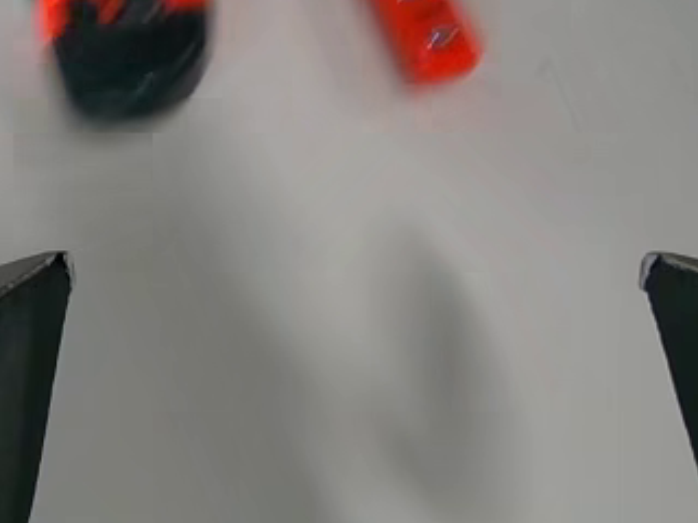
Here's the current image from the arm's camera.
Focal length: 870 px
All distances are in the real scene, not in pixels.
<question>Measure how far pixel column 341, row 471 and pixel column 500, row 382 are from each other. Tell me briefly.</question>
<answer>About 3.7 centimetres.</answer>
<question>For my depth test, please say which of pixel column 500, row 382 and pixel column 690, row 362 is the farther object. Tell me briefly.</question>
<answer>My answer is pixel column 500, row 382.</answer>
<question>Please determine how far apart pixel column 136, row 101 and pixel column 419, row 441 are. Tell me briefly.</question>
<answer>That's roughly 8.9 centimetres.</answer>
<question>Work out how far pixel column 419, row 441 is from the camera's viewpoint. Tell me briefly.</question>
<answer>Its depth is about 17.2 centimetres.</answer>
